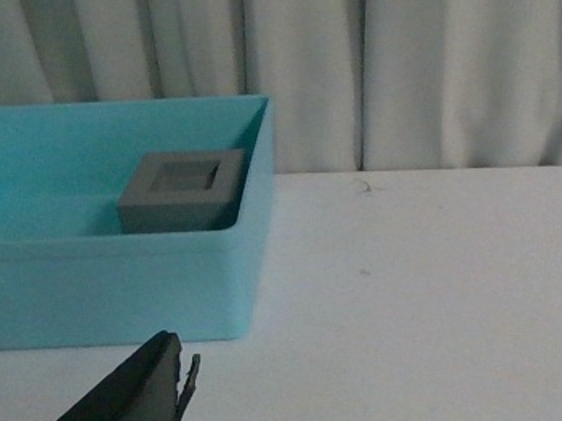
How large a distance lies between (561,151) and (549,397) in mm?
341

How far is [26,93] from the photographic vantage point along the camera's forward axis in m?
0.670

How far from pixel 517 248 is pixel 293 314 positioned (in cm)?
21.2

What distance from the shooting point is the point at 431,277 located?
534mm

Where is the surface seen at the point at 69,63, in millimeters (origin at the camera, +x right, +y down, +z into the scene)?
(-208, -147, 659)

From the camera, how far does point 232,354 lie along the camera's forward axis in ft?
1.580

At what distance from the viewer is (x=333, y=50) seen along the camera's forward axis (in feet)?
2.038

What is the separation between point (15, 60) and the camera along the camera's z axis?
0.650m

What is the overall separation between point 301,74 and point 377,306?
25.5 centimetres

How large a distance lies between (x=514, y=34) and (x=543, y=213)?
176 mm

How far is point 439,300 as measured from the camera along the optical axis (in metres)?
0.509

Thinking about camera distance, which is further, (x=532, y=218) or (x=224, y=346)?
(x=532, y=218)

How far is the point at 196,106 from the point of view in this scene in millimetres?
635

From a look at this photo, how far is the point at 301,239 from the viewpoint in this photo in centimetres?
59.9

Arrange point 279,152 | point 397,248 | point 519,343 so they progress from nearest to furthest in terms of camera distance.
1. point 519,343
2. point 397,248
3. point 279,152

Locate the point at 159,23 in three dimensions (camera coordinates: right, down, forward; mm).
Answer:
(-112, -176, 610)

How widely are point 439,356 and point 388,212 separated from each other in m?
0.197

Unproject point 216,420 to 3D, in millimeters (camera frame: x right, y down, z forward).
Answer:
(-41, 138, 431)

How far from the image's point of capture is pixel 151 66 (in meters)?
0.651

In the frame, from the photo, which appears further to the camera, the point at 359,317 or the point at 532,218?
the point at 532,218

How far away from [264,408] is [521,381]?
177 millimetres

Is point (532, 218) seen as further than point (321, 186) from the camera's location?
No

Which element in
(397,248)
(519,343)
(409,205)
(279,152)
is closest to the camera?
(519,343)
